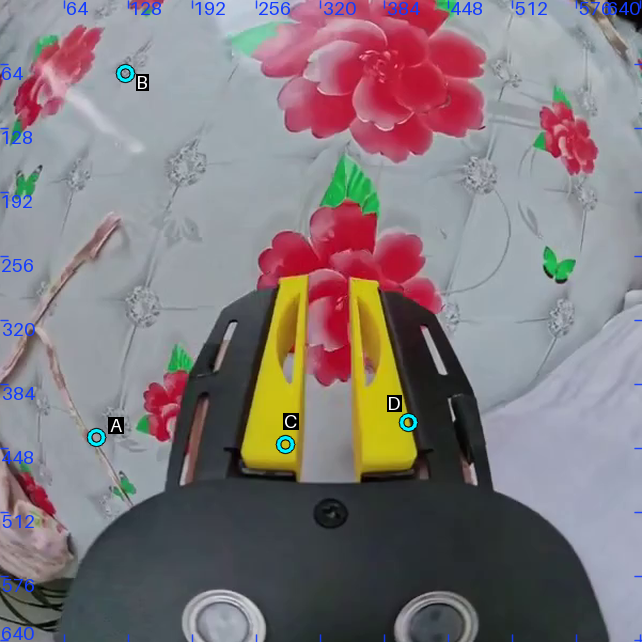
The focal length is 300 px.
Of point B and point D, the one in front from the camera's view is point D.
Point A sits 25.1 centimetres from the camera.
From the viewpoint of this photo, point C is 6.8 centimetres away.
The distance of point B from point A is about 37.0 centimetres.
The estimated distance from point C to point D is 3.1 centimetres.
